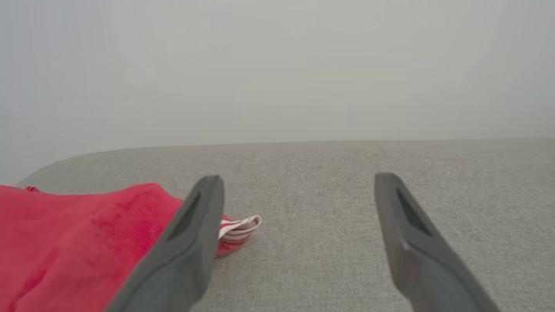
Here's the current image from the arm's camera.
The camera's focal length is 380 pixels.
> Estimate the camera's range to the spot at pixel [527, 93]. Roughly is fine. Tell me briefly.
Maybe 56 centimeters.
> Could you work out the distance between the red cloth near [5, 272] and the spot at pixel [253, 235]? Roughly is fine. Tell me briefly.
Estimated: 16 centimeters.
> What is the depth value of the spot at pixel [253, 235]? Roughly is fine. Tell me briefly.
Maybe 31 centimeters.
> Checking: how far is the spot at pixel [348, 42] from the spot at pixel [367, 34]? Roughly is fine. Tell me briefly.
3 centimeters or so.
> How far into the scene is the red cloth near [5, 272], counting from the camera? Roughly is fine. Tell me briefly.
Looks like 22 centimeters.
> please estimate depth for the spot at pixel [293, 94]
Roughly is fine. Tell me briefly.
57 centimeters from the camera.
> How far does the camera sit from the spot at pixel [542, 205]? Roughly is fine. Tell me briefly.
About 30 centimeters from the camera.
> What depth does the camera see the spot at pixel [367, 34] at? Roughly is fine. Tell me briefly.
Somewhere near 52 centimeters.
